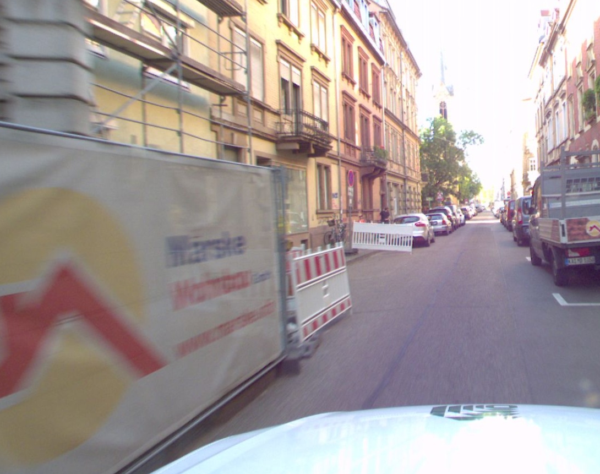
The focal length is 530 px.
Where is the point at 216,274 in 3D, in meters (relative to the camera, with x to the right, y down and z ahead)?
(-0.57, 0.27, 4.43)

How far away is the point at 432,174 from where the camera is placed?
206 ft

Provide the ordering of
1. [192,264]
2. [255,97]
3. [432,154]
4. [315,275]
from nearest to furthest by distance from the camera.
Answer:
[192,264], [315,275], [255,97], [432,154]

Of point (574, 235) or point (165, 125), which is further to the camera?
point (165, 125)

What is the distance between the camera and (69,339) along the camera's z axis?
10.1 feet

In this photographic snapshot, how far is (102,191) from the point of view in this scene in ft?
10.9

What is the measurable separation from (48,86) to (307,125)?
13978 mm

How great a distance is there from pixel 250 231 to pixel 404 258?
12.1m

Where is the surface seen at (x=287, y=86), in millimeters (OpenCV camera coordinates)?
(-336, -5352, 20007)

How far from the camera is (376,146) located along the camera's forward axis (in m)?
29.2

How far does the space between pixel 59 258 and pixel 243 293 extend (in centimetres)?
191

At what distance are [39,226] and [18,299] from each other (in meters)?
0.33

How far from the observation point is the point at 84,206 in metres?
3.21

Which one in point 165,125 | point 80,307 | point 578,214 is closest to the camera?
point 80,307

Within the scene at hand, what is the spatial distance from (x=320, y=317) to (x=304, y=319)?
56 cm

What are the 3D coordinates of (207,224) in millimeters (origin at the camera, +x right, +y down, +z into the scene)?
(-613, -99, 4312)

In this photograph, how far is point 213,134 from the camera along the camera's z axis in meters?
14.8

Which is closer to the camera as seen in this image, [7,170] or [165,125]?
[7,170]

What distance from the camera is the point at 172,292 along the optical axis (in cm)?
387

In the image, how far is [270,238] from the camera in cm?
534

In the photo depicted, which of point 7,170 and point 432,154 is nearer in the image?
point 7,170

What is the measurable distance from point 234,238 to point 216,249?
334mm

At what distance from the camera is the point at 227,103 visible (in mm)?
15627
